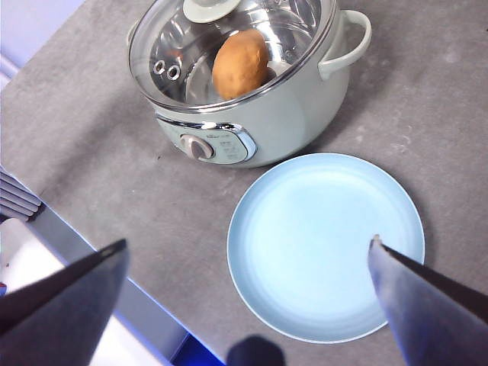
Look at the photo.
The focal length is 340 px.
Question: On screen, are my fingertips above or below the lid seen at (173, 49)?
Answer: below

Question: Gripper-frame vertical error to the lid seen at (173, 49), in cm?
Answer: up: 7.0 centimeters

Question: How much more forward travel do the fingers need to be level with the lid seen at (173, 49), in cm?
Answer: 35.3 centimeters

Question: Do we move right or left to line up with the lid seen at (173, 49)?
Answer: left

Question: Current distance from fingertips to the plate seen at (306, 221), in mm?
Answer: 262 millimeters

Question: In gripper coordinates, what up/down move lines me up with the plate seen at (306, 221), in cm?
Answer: down: 10.9 centimeters

